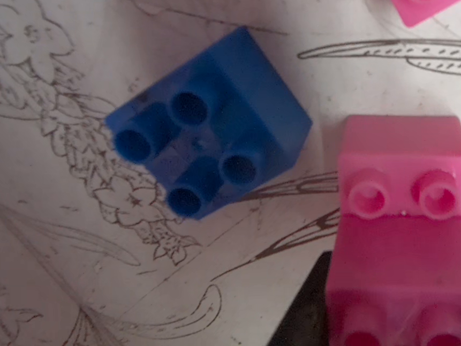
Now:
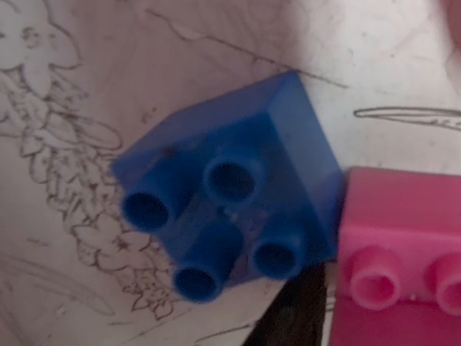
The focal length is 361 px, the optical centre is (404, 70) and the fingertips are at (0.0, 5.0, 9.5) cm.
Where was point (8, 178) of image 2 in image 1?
[36, 155]
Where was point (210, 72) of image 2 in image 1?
[174, 39]
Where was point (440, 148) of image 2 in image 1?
[378, 76]
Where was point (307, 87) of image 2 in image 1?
[255, 38]
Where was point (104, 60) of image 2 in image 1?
[90, 43]
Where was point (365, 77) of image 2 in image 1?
[300, 23]
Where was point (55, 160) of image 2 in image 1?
[70, 135]
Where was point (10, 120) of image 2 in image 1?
[29, 106]
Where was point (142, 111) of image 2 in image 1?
[128, 81]
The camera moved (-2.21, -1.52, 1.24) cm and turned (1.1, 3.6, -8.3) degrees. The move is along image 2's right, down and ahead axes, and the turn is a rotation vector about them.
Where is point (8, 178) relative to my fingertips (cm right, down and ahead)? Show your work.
In image 1: (36, 155)
Lens distortion: small
Without the rotation = (36, 155) rotated by (-1.1, -3.6, 8.3) degrees = (-25, 109)
Disparity in y = 109 − 178 = -69 px
Pixels from centre = 109 − 70 = 39 px
Depth = (focal length × move down − pixels from centre × move ahead) ÷ disparity = (361 × (-1.52) − 39 × 1.24) ÷ (-69) = (-548.72 − 48.36) ÷ (-69) = -597.08 ÷ (-69) = 8.7 cm
Right of the camera ≈ -9.6 cm
Down from the camera ≈ 2.4 cm
From the fingertips = (right, down, depth) − fingertips = (-9.6, 2.4, 8.7) − (0.0, 5.0, 9.5) = (-9.6, -2.6, -0.8) cm
Is that point where the fingertips would close? no
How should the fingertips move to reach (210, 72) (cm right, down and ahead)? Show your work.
In image 1: (174, 39)
Lens distortion: small
Without the rotation = (174, 39) rotated by (-1.1, -3.6, 8.3) degrees = (148, 9)
Disparity in y = 9 − 72 = -63 px
Pixels from centre = 9 − 70 = -61 px
Depth = (focal length × move down − pixels from centre × move ahead) ÷ disparity = (361 × (-1.52) − (-61) × 1.24) ÷ (-63) = (-548.72 − (-75.64)) ÷ (-63) = -473.08 ÷ (-63) = 7.5 cm
Right of the camera = (x − centre x) × depth ÷ focal length = (210 − 404) × 7.5 ÷ 361 = -4.0 cm
Down from the camera = (y − centre y) × depth ÷ focal length = (72 − 70) × 7.5 ÷ 361 = 0.0 cm
From the fingertips = (right, down, depth) − fingertips = (-4.0, 0.0, 7.5) − (0.0, 5.0, 9.5) = (-4.0, -5.0, -2.0) cm
Is that point where the fingertips would close? no
